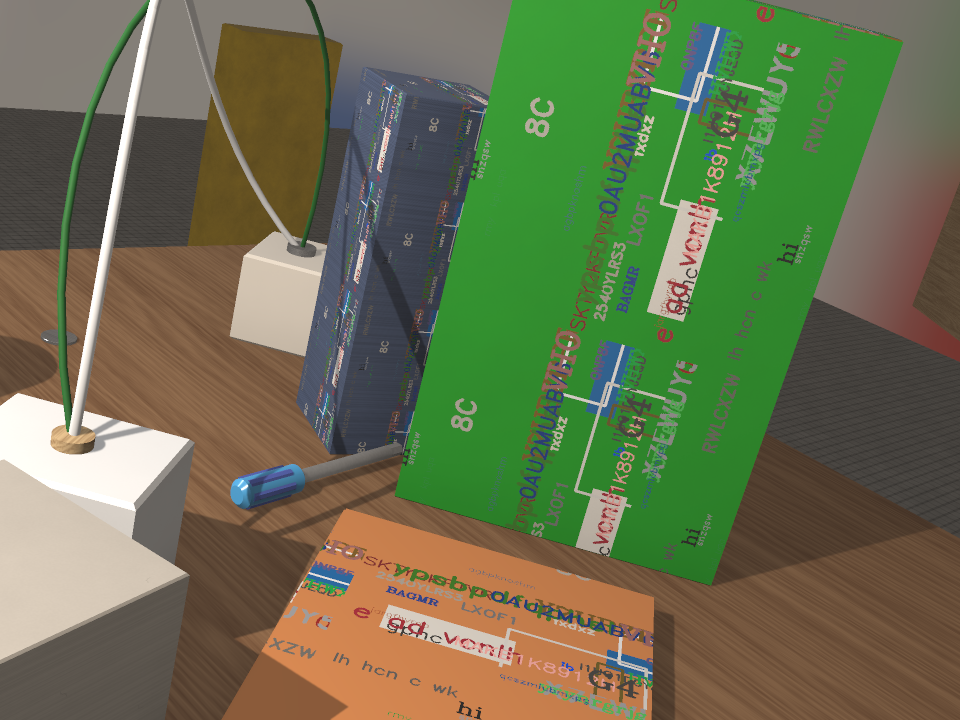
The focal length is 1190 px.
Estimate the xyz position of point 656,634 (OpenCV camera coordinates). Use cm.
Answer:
(9.1, 14.1, 61.3)

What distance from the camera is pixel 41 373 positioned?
72.4 centimetres

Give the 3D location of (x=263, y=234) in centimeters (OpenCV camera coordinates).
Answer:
(-55.3, -32.1, 304.7)

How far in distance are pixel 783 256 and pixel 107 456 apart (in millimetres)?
343

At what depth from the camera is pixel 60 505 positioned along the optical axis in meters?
0.42

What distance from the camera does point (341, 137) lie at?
6156 mm

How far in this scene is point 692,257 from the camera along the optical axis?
24.22 inches

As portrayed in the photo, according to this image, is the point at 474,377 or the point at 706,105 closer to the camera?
the point at 706,105

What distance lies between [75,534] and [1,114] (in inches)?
198.31

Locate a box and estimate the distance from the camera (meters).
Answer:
(388,257), 0.674 meters

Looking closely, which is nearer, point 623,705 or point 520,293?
point 623,705

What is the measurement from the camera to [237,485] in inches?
24.61

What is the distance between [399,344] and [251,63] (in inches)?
89.59

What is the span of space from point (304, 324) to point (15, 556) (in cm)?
45.5

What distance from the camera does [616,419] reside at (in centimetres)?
65.0

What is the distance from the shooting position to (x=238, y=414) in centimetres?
73.5

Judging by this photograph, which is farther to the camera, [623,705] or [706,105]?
[706,105]

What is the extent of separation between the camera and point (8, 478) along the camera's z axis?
1.417 ft
